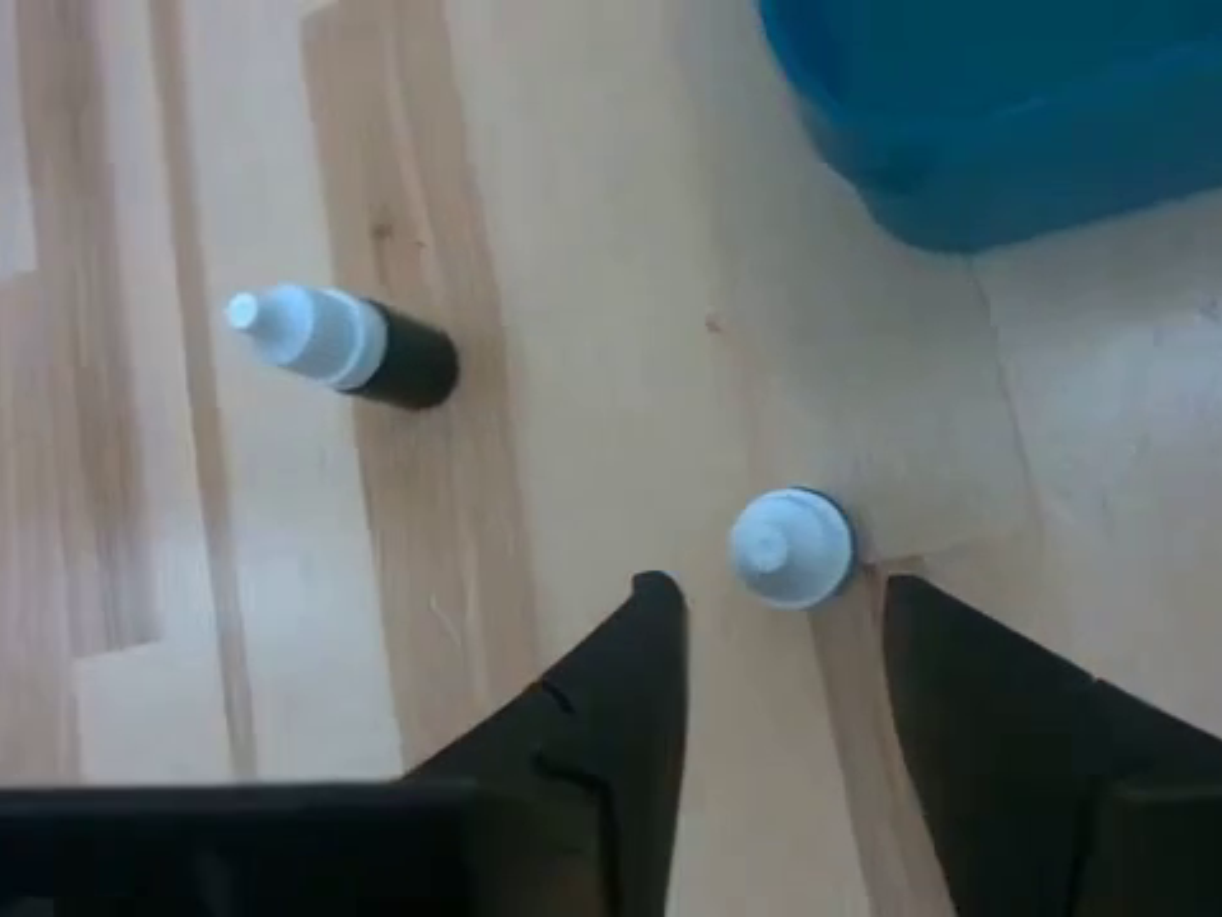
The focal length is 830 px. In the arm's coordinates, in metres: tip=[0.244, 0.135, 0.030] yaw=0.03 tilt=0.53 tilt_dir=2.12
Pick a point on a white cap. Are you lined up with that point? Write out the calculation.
White cap: pixel (793, 556)
Where the gripper would land: (796, 601)
Error right in the image ≈ 0.000 m
Error up in the image ≈ 0.006 m
Image right, in the arm's axes = (cos(yaw), sin(yaw)) = (cos(0.03), sin(0.03)) = (1.000, 0.030)
Image up, in the arm's axes = (-sin(yaw), cos(yaw)) = (-0.030, 1.000)
Move = error right · image right + error up · image up = 0.000 · (1.000, 0.030) + 0.006 · (-0.030, 1.000) = (0.000, 0.006) m
New position = tip + move = (0.244, 0.135) + (0.000, 0.006) = (0.244, 0.141) m
Distance to move = √(0.000² + 0.006²) = 0.006 m
Lined up (within 0.02 m)? 0.006 < 0.02, so yes
